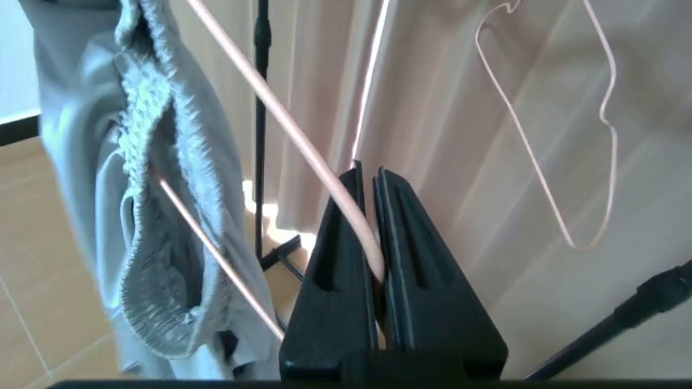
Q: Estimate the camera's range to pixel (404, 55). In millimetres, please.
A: 641 millimetres.
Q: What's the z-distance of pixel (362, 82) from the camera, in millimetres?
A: 714 millimetres.
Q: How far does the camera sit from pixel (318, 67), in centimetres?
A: 73.9 centimetres.
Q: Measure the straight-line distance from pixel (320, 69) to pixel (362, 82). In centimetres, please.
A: 9.5 centimetres.
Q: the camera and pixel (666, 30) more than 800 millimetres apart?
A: No.
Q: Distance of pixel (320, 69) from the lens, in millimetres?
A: 733 millimetres.
